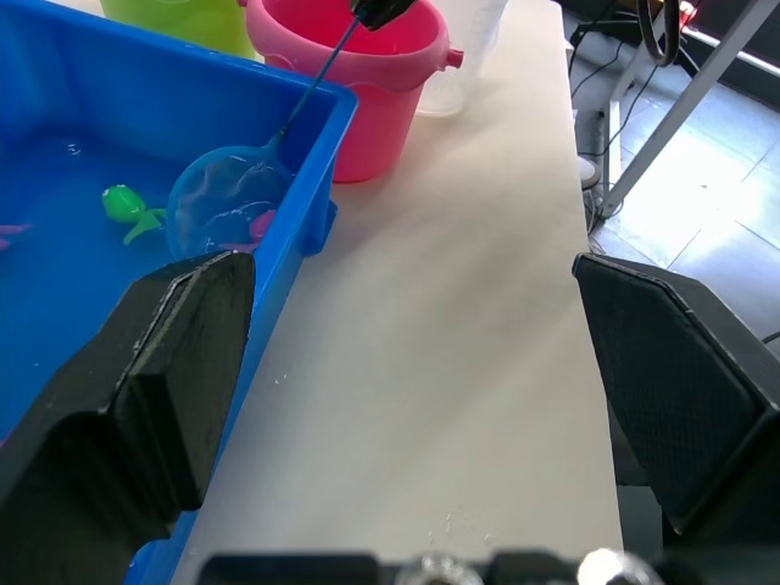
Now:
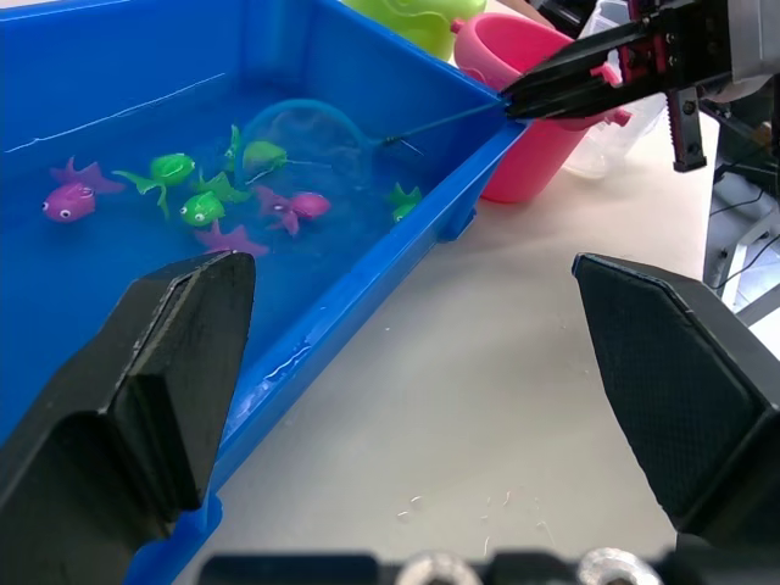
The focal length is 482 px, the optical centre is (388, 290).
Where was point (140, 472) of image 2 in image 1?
on the gripper
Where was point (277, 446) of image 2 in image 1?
hidden
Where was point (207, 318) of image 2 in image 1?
on the gripper
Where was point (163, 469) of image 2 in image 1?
on the gripper
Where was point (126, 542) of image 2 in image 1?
on the gripper
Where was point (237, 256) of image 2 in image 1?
on the gripper
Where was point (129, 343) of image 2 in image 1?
on the gripper
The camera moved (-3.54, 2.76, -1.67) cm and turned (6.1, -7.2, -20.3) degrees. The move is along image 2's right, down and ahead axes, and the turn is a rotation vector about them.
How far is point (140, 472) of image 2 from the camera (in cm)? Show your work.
Match in image 1: it moves with the camera, so can't triangulate
Estimated depth ≈ 5.9 cm
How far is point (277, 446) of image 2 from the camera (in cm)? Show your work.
Match in image 1: hidden, so can't triangulate
Estimated depth ≈ 19.2 cm
